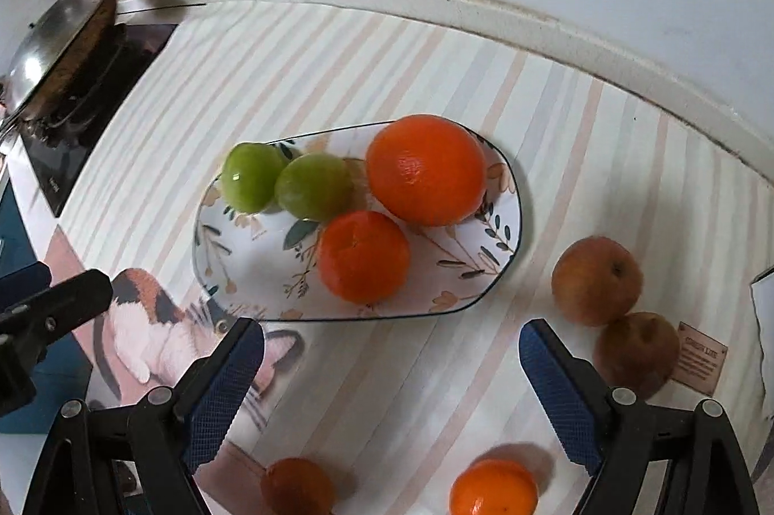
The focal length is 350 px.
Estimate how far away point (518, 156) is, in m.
0.291
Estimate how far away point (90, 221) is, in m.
0.373
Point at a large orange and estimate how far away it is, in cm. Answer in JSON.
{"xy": [425, 170], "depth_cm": 21.7}
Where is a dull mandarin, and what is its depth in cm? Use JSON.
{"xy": [297, 489], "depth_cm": 19.1}
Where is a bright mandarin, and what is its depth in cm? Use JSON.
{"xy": [494, 498], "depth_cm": 17.1}
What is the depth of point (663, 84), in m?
0.253
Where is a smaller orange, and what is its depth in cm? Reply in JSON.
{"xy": [363, 256], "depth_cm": 22.7}
